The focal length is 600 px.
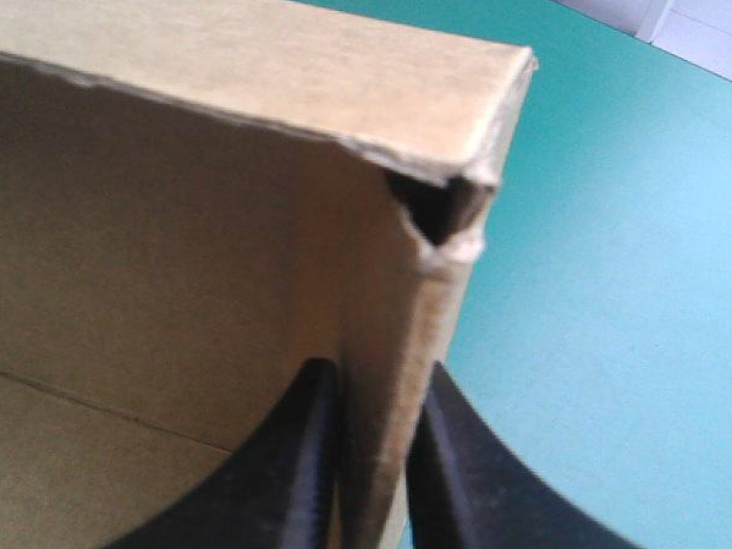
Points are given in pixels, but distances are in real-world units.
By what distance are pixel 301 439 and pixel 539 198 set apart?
297 mm

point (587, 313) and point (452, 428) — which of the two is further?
point (587, 313)

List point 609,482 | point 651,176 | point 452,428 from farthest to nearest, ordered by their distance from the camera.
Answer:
point 651,176, point 609,482, point 452,428

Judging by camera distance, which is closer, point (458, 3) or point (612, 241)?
point (612, 241)

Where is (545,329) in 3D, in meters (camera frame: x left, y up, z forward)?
(-0.089, -0.027, 0.304)

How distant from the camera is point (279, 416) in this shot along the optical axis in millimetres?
95

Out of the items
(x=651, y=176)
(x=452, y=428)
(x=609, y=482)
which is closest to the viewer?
(x=452, y=428)

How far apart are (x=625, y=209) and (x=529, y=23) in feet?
0.639

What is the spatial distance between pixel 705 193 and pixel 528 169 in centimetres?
10.5

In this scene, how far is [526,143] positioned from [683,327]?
0.145 metres

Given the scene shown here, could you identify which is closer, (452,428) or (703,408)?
(452,428)

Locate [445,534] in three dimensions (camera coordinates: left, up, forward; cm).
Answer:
(-1.0, -3.2, 7.6)

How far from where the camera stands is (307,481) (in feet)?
0.260

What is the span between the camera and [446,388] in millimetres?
105

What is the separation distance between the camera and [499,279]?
0.320 m

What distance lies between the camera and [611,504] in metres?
0.257

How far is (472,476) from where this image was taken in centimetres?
8.0

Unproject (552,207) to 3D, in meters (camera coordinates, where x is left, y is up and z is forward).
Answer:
(-0.109, 0.039, 0.352)

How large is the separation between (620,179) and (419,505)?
31.7cm

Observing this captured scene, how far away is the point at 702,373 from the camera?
11.55 inches

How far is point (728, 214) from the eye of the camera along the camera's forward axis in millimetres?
354

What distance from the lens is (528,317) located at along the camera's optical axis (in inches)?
12.11

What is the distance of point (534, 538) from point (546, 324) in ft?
0.823
